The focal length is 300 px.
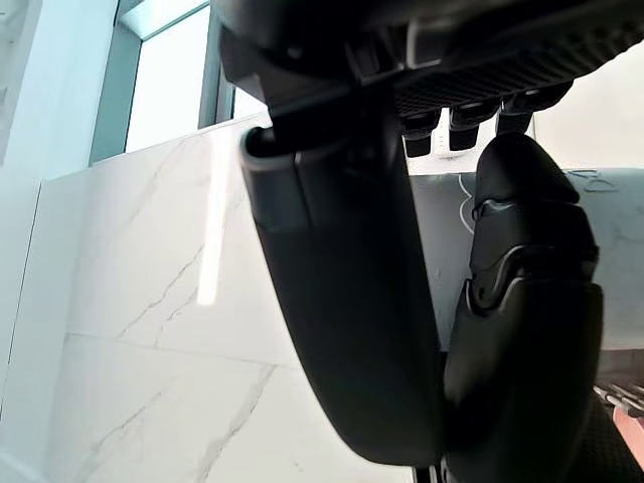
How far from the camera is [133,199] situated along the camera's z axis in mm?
882

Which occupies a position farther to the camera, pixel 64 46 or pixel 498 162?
pixel 64 46

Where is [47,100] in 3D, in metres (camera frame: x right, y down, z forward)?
(-1.221, -0.627, 1.295)

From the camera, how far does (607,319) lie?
0.313ft

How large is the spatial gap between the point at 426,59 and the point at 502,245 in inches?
1.75

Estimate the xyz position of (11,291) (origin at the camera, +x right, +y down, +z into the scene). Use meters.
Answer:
(-1.169, 0.173, 1.095)

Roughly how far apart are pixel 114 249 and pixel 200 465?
626 mm

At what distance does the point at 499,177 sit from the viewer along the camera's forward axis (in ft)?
0.270

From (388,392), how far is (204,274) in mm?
724

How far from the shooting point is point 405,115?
7.7cm

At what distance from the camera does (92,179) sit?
99.0 centimetres

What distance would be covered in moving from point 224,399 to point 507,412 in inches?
27.04

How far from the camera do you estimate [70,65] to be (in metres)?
1.386

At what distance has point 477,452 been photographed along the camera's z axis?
0.068m

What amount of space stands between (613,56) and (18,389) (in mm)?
1500

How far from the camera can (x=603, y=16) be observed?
0.156 feet

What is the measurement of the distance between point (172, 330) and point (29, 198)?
101.8 centimetres

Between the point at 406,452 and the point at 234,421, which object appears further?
the point at 234,421

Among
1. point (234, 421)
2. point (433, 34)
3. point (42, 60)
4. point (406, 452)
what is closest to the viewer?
point (433, 34)

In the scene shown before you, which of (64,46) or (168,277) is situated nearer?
(168,277)

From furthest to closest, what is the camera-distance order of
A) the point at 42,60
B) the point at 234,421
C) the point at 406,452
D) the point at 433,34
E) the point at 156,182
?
1. the point at 42,60
2. the point at 156,182
3. the point at 234,421
4. the point at 406,452
5. the point at 433,34

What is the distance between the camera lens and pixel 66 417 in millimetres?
847

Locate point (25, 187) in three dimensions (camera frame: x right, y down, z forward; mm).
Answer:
(-1210, -227, 1192)
